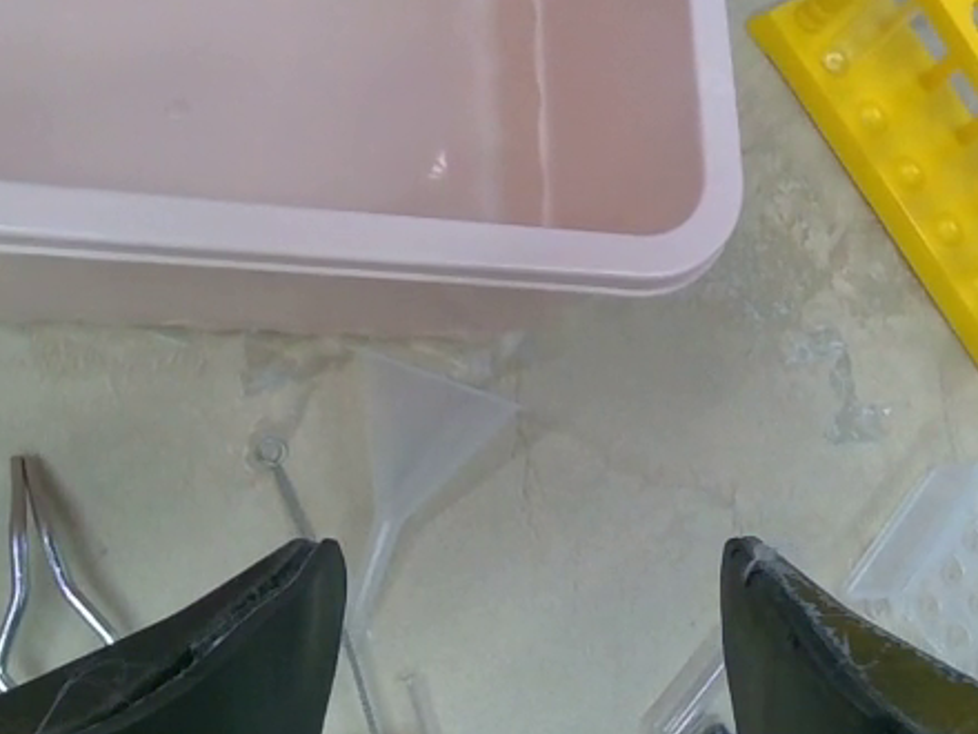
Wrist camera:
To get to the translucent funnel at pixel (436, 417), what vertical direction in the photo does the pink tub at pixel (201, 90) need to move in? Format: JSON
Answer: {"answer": "down"}
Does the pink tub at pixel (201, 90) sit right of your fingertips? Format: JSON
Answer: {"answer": false}
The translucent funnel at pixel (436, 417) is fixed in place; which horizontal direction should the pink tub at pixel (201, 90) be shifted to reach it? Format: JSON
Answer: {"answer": "right"}
